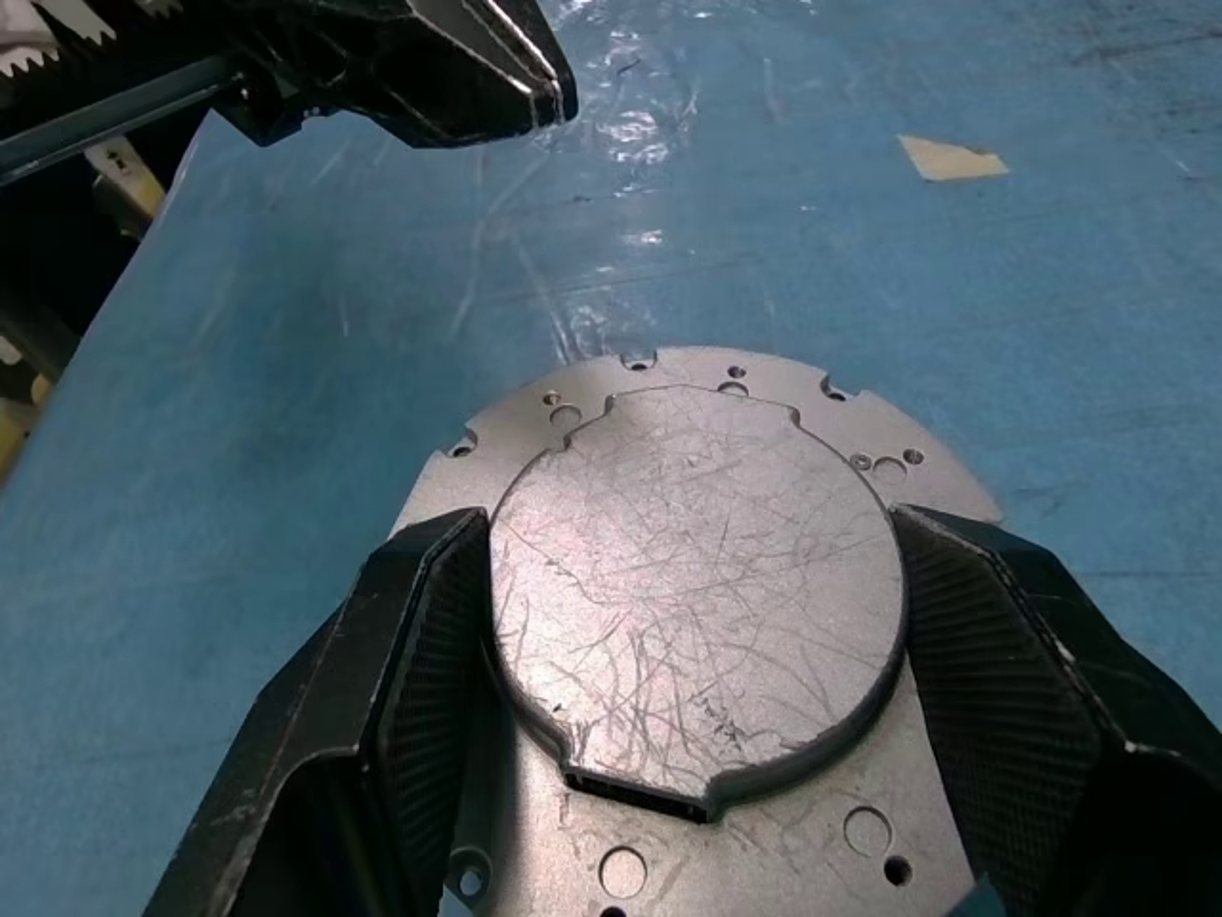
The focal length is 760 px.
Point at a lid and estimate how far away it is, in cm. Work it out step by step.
Pixel: (695, 583)
Opposite edges: (584, 424), (808, 773)
Size in the image = √((808 − 584)² + (773 − 424)²) = 415 px
Real size ≈ 5.5 cm
Depth = focal length × real size / size in the image = 760 × 5.5 / 415 = 10.1 cm
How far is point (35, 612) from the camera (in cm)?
16.1
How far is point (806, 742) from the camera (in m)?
0.079
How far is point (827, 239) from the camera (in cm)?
20.0
